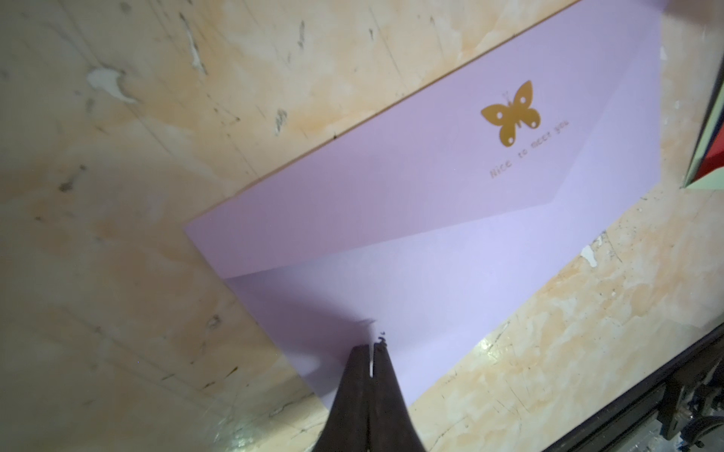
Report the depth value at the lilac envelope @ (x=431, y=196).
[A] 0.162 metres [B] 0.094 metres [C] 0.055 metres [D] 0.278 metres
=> B
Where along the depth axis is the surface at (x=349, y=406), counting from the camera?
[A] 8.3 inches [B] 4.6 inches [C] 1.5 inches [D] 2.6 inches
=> D
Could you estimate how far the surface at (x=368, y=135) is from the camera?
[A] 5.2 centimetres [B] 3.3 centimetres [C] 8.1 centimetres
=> C
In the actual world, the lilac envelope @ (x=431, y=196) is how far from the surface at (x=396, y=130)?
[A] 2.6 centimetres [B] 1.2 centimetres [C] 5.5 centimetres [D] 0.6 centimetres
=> A
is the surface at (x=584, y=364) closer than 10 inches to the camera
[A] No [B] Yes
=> B
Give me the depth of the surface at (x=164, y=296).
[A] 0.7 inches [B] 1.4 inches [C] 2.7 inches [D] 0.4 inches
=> C
